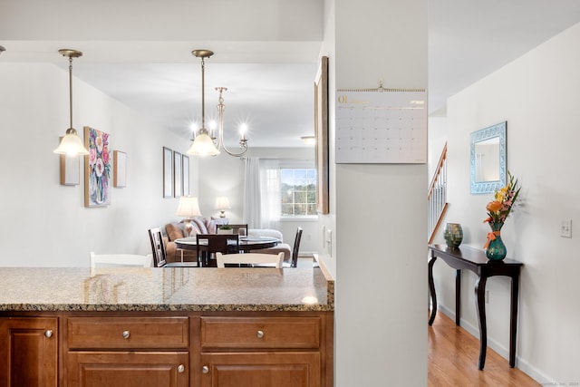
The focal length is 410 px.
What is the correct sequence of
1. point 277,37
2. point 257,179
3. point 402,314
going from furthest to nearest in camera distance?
1. point 257,179
2. point 277,37
3. point 402,314

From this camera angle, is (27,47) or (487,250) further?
(487,250)

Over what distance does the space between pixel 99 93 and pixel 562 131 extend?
415cm

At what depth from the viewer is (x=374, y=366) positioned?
1.72 metres

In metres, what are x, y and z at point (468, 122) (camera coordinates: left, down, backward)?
(-1.77, -0.70, -4.05)

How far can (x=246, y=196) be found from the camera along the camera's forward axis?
9.24 metres

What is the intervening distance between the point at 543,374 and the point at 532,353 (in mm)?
169

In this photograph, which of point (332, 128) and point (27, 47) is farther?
point (27, 47)

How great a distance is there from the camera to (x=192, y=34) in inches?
82.9

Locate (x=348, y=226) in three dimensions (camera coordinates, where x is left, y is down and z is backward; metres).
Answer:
(-0.25, 0.14, -1.71)

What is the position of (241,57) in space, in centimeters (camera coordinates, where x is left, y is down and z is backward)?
(28, -79, -236)

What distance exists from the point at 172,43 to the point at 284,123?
4199mm

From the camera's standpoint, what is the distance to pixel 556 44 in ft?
9.00

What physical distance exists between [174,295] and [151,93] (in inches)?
122

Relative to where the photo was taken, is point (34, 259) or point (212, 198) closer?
point (34, 259)

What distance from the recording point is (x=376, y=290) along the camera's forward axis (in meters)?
1.72

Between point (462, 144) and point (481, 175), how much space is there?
1.65 ft

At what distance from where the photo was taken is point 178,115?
18.3ft

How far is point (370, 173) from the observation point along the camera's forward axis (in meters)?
1.72

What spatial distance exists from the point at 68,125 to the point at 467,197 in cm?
384

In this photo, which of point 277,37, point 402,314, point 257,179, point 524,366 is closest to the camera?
point 402,314

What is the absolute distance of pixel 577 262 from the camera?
257 centimetres

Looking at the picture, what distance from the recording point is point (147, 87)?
13.6 ft
